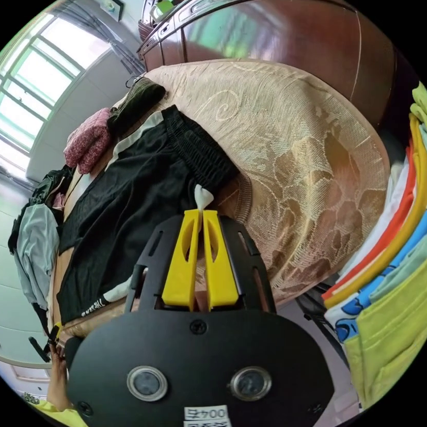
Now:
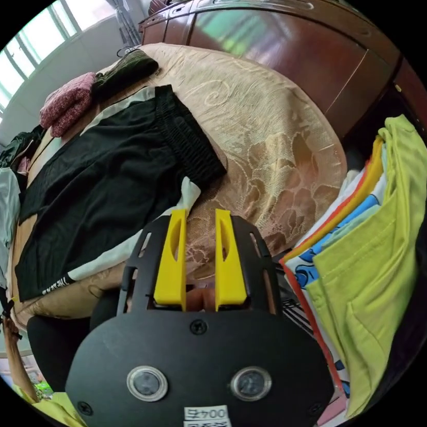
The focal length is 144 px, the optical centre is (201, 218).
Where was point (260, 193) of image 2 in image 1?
[295, 216]
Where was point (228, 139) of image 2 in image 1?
[249, 155]
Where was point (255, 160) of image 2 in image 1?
[283, 176]
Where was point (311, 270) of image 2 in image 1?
[354, 323]
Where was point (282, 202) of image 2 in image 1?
[322, 225]
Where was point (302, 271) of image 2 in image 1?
[344, 325]
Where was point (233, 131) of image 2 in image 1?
[251, 145]
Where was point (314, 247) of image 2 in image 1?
[361, 294]
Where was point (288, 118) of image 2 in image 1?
[312, 116]
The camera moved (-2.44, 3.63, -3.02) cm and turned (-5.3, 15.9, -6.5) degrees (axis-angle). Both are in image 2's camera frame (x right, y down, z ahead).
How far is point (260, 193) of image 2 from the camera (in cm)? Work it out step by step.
In image 1: (295, 216)
Lens distortion: too large to triangulate
Depth ≈ 25.3 cm
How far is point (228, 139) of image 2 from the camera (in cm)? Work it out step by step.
In image 1: (249, 155)
Lens distortion: too large to triangulate
Depth ≈ 26.8 cm
